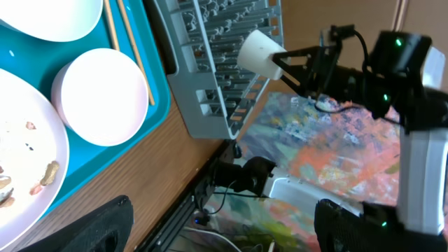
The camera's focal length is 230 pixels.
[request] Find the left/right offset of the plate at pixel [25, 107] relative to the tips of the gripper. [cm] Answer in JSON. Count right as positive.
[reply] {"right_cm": -20.7}
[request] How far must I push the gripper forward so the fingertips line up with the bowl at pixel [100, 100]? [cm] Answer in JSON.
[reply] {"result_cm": 22.2}
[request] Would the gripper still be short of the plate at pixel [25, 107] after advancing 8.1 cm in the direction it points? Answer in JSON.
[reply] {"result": true}
